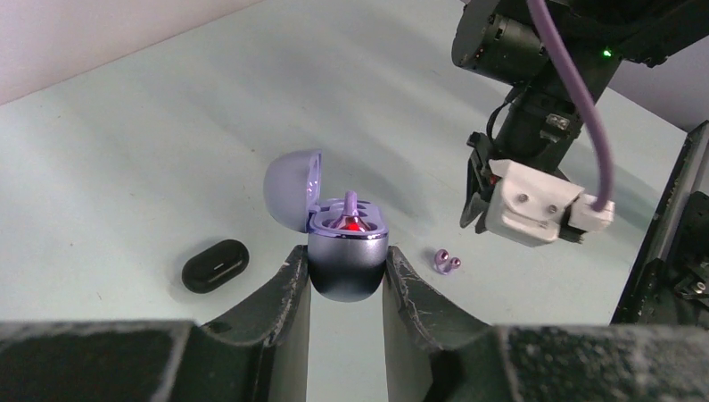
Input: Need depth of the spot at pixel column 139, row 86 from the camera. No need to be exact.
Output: Somewhere near 52 centimeters.
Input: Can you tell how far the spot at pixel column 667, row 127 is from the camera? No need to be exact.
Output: It's 67 centimeters away.
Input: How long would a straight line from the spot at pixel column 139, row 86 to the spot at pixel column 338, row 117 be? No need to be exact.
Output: About 27 centimeters.
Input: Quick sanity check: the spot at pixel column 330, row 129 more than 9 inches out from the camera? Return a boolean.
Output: True
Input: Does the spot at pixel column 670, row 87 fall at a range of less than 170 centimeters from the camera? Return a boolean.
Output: True
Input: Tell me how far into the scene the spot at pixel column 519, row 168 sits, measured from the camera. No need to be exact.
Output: The depth is 26 centimeters.
